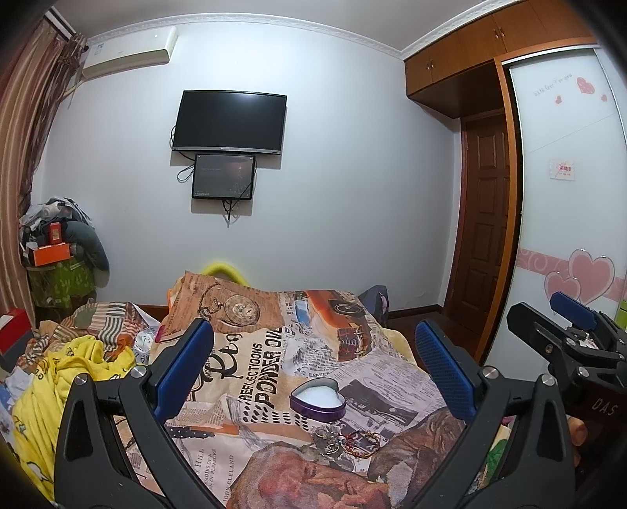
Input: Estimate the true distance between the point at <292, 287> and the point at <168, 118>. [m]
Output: Close to 1.53 m.
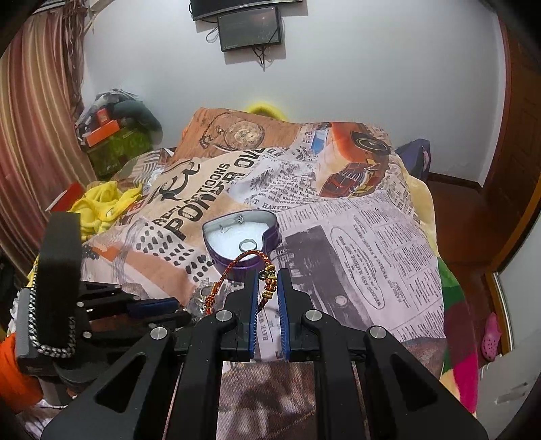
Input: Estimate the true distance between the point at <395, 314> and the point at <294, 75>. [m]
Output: Close to 1.42 m.
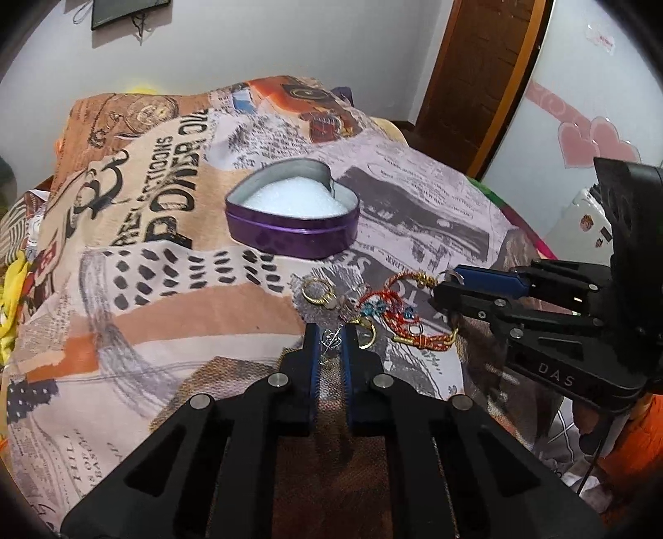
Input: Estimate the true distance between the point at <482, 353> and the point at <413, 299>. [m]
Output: Close to 0.06 m.
